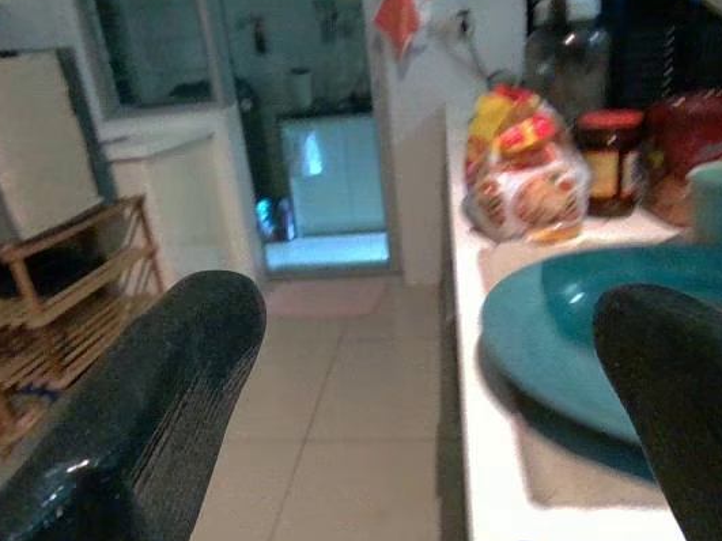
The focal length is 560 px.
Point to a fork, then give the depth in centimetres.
No fork in view, so I can't say.
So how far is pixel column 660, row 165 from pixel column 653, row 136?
about 3.1cm
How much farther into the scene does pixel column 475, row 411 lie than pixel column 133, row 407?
about 24.0cm
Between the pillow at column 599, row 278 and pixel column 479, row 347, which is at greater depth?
I don't see any pillow in this image.
